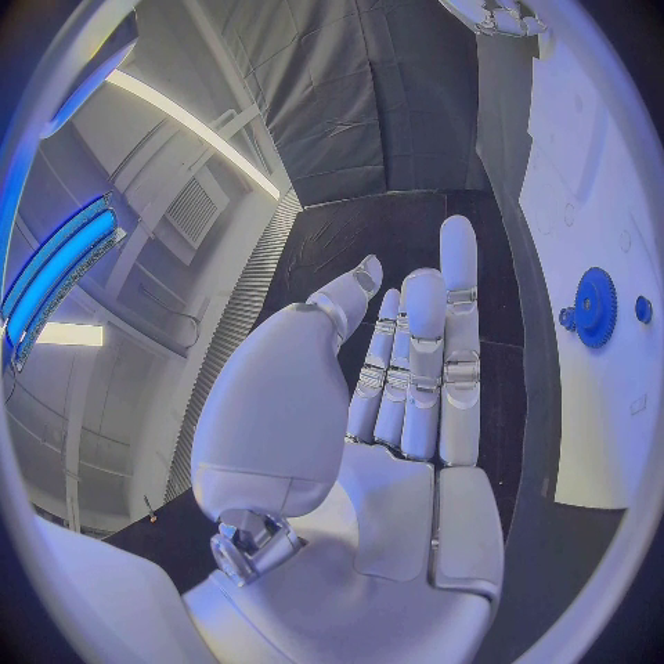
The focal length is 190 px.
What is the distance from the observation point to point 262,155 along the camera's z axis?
6.707ft

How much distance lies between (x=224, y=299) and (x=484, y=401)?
6.803 ft

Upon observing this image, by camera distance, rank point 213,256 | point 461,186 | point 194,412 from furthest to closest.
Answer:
point 213,256 > point 194,412 > point 461,186

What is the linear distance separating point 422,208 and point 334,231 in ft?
1.859

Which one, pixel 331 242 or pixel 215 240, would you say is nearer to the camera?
pixel 331 242

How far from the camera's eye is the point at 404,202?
1.019 m

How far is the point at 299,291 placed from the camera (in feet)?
3.600

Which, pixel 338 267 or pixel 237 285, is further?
pixel 237 285

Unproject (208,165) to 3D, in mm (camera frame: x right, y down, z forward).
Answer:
(-1449, -1540, 1524)

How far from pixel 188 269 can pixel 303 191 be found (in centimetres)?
143.3

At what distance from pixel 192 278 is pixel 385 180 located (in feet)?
6.467

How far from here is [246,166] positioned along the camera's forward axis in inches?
54.34

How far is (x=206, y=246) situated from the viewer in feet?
5.690

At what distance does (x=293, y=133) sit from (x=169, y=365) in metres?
1.862

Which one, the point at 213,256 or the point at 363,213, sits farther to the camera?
the point at 213,256

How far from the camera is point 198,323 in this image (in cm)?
157.0

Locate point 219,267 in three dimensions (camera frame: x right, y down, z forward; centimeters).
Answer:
(-123.6, -56.5, 173.4)

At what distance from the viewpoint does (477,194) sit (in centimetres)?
85.7

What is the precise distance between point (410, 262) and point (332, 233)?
533mm

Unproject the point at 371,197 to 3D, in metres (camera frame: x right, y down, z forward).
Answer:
(0.247, -0.745, 1.139)

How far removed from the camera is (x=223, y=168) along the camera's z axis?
5.579ft

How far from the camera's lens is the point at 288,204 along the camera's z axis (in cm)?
167.9

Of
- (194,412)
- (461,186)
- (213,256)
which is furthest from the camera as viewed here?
(213,256)
